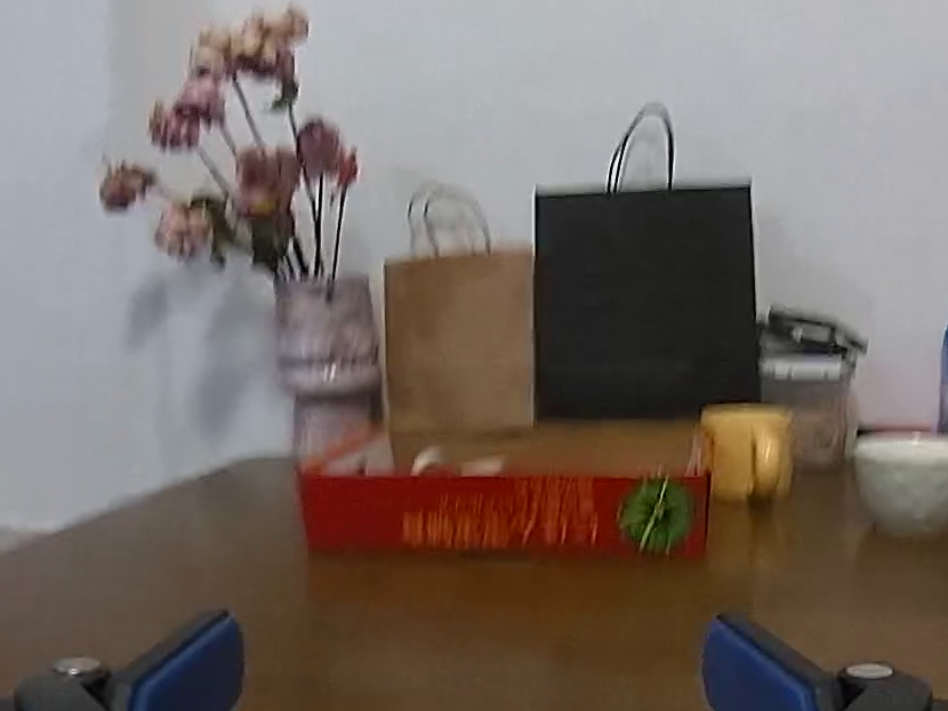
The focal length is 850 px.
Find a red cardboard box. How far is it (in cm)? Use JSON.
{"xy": [560, 487], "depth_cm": 65.0}
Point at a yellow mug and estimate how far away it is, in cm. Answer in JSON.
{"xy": [749, 436], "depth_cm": 80.5}
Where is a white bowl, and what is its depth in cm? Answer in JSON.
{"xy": [915, 482], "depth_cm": 63.4}
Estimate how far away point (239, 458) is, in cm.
114.9
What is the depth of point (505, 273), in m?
1.04
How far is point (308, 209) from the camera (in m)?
1.09
